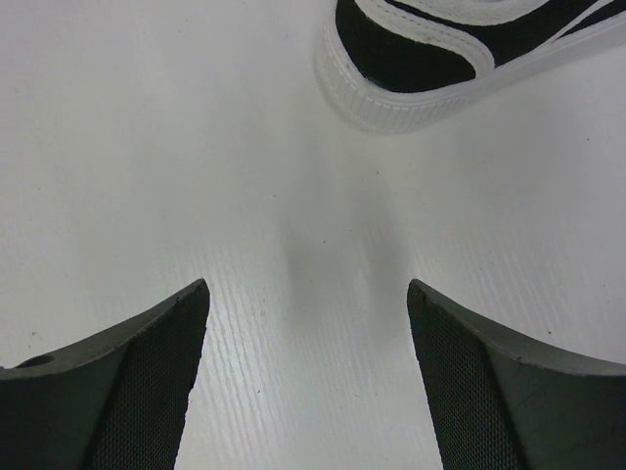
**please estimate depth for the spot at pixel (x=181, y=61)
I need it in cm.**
Maybe 22.3 cm.

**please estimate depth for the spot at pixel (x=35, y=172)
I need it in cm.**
It's about 22.8 cm away.

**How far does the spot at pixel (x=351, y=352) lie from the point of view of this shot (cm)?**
The spot at pixel (x=351, y=352) sits about 20.9 cm away.

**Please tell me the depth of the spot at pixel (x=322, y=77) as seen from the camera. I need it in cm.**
21.6 cm, roughly.

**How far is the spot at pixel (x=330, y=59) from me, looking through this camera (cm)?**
Approximately 17.3 cm.

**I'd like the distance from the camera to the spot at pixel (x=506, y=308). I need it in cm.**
20.4 cm.

